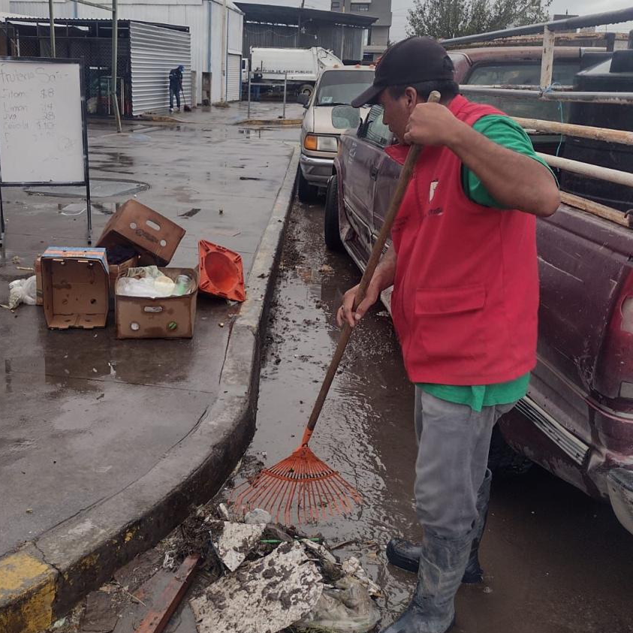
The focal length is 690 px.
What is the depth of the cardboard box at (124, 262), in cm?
504.3
